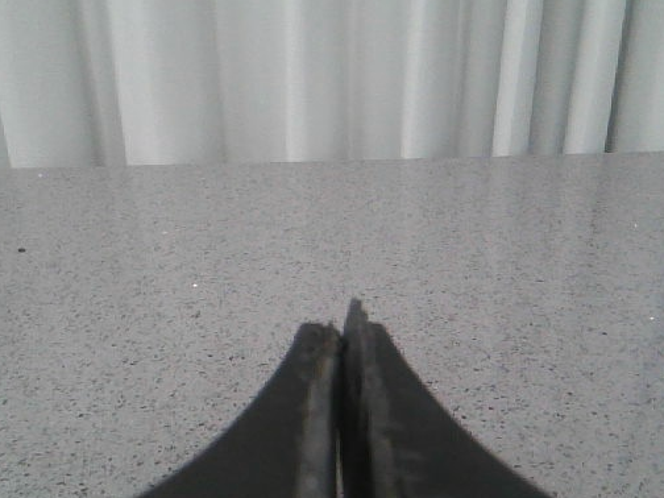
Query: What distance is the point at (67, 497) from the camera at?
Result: 31.0cm
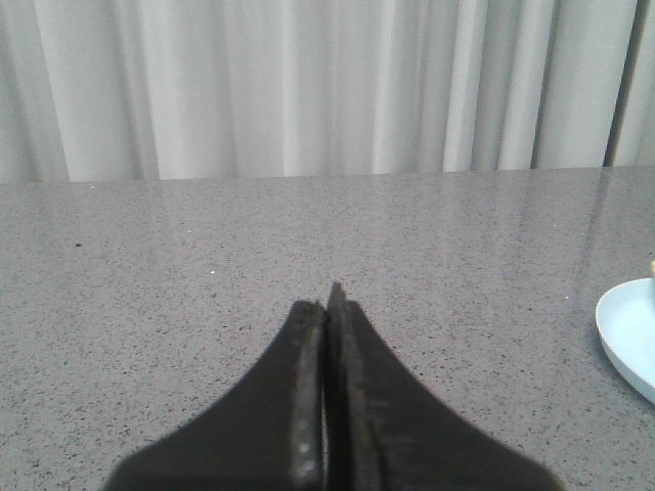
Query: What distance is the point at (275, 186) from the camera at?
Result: 70.0cm
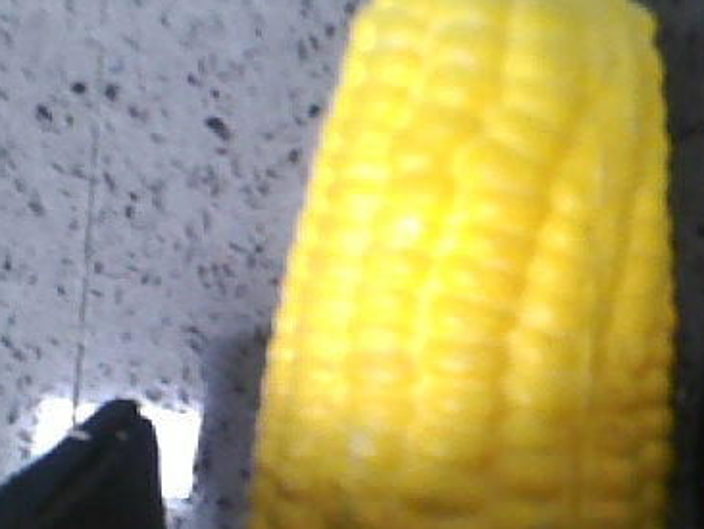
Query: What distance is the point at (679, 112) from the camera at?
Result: 12.8cm
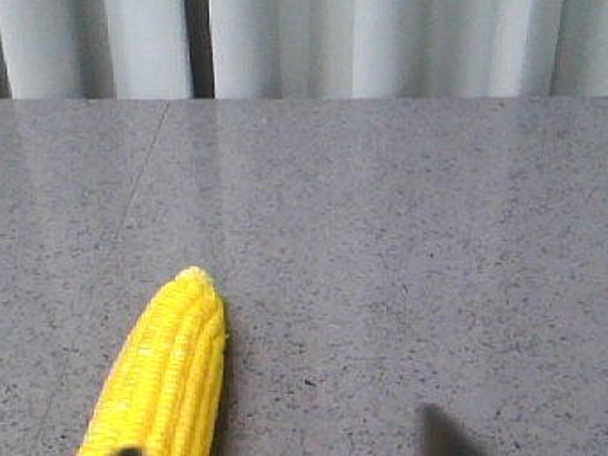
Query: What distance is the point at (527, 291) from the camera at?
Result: 48.4cm
